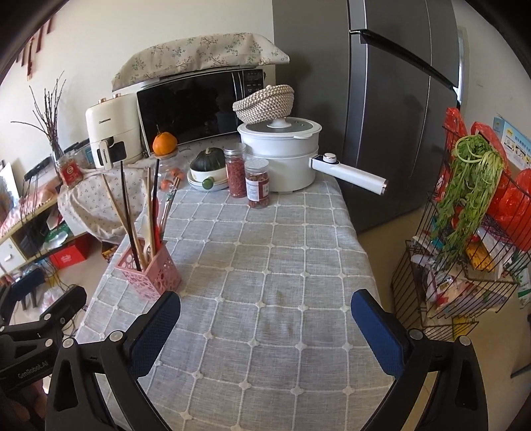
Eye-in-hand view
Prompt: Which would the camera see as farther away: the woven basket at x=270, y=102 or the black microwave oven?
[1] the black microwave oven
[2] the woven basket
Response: 1

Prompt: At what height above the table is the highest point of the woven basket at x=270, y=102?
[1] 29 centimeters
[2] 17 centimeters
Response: 1

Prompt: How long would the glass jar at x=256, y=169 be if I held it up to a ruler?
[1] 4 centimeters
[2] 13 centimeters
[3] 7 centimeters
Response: 2

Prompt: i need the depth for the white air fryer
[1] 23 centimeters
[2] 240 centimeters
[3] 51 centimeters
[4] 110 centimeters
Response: 3

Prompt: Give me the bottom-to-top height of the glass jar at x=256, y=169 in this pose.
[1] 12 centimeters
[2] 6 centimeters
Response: 1

